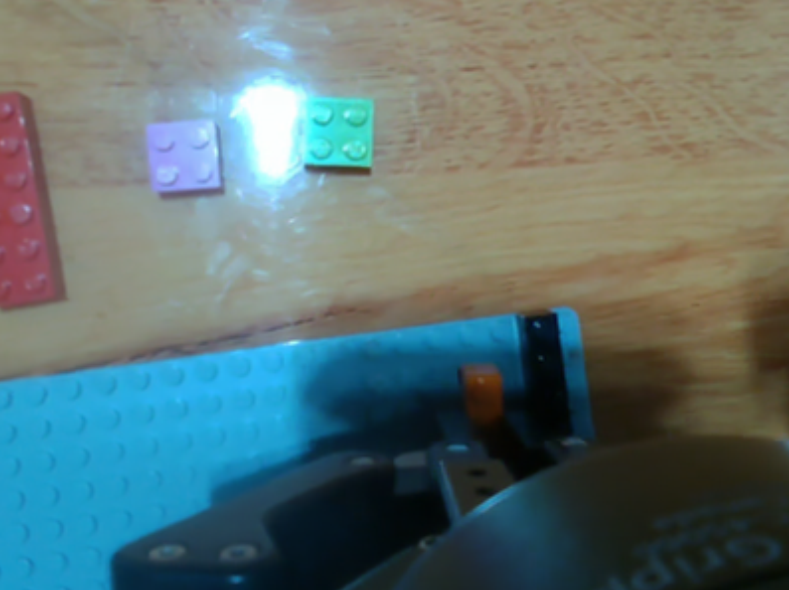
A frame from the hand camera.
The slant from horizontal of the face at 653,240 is 0°.
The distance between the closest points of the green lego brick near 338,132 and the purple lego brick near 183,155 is 0.020 metres.
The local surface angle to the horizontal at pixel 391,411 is 3°.
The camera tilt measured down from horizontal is 83°.
